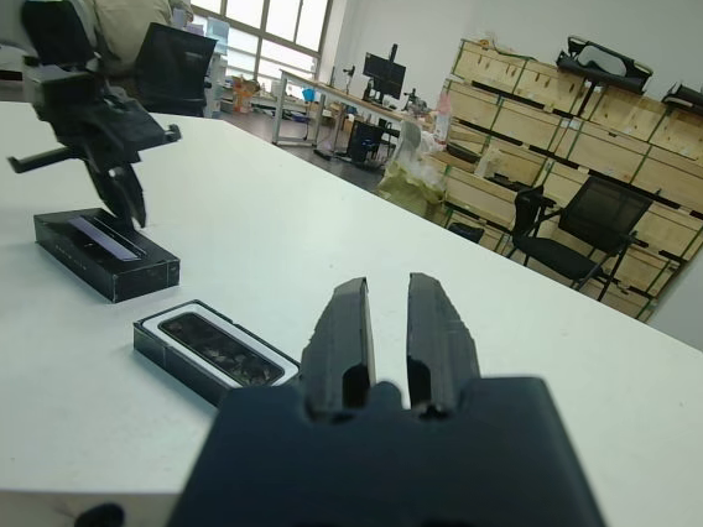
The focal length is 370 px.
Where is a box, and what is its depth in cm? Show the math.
Position in the image: (104, 251)
Edge pixels: (44, 214), (159, 289)
Apparent span = sqrt((159 - 44)**2 + (289 - 214)**2) = 137 px
Physical span ~ 11.4 cm
Depth = focal length * physical span / apparent span = 370 * 11.4 / 137 = 30.8 cm
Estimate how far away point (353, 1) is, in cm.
399.8
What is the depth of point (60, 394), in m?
0.200
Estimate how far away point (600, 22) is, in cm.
272.6
